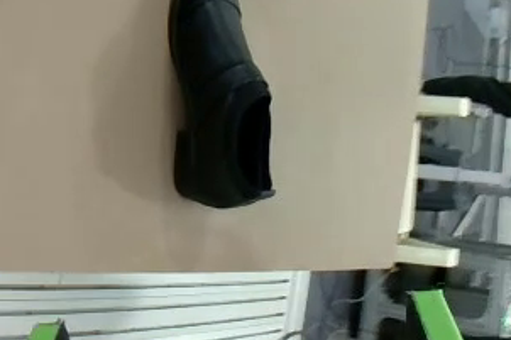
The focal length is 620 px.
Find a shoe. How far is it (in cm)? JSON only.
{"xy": [222, 146], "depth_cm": 58.0}
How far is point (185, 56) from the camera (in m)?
0.605
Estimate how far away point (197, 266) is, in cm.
67.9
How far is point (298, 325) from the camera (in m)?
1.082
